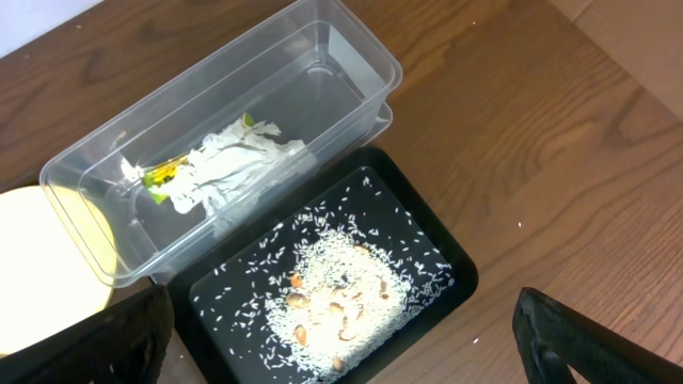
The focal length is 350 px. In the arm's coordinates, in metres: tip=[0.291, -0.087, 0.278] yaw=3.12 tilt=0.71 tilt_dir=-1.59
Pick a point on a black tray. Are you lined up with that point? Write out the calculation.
Black tray: at (448, 256)
Where the gripper would land, going straight down: (339, 298)
Gap right in the image ~ 0.122 m
Gap up in the image ~ 0.045 m
Image right, in the arm's axes = (cos(yaw), sin(yaw)) = (cos(3.12), sin(3.12)) = (-1.000, 0.022)
Image up, in the arm's axes = (-sin(yaw), cos(yaw)) = (-0.022, -1.000)
Move = gap right * image right + gap up * image up = 0.122 * (-1.000, 0.022) + 0.045 * (-0.022, -1.000) = (-0.123, -0.042) m
Goal = tip + move = (0.291, -0.087) + (-0.123, -0.042) = (0.168, -0.129) m
Length of the move = sqrt((-0.123)**2 + (-0.042)**2) = 0.130 m
Lined up (within 0.02 m)? 0.130 >= 0.02, so no
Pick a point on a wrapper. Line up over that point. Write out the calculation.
Wrapper: at (160, 175)
Where the gripper would land, going straight down: (339, 298)
Gap right in the image ~ -0.192 m
Gap up in the image ~ 0.125 m
Image right, in the arm's axes = (cos(yaw), sin(yaw)) = (cos(3.12), sin(3.12)) = (-1.000, 0.022)
Image up, in the arm's axes = (-sin(yaw), cos(yaw)) = (-0.022, -1.000)
Move = gap right * image right + gap up * image up = -0.192 * (-1.000, 0.022) + 0.125 * (-0.022, -1.000) = (0.189, -0.129) m
Goal = tip + move = (0.291, -0.087) + (0.189, -0.129) = (0.480, -0.216) m
Length of the move = sqrt(0.189**2 + (-0.129)**2) = 0.229 m
Lined up before moving (within 0.02 m)? 0.229 >= 0.02, so no
